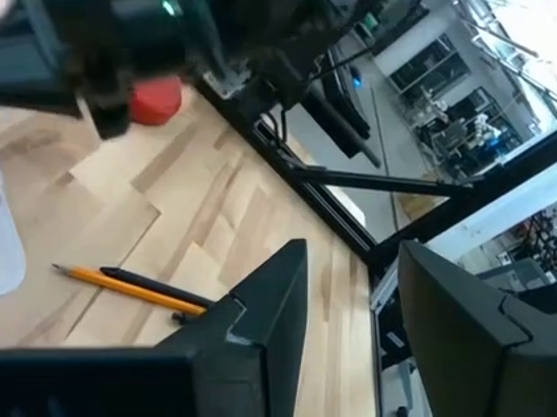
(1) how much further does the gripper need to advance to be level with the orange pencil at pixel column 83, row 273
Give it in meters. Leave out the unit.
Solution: 0.186
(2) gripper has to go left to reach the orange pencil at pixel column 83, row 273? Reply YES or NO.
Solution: YES
